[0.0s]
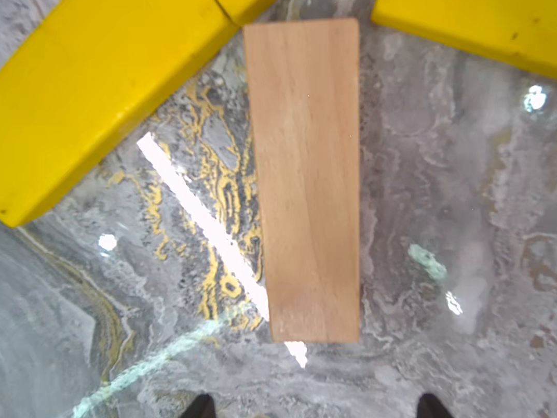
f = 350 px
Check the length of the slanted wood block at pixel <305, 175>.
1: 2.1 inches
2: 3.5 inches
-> 2
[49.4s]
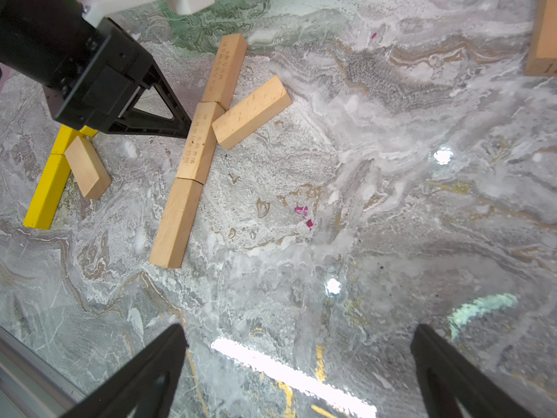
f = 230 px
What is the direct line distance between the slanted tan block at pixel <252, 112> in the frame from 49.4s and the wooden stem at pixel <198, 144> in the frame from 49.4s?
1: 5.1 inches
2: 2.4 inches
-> 2
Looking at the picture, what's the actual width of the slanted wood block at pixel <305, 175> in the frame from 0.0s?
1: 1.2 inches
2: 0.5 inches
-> 1
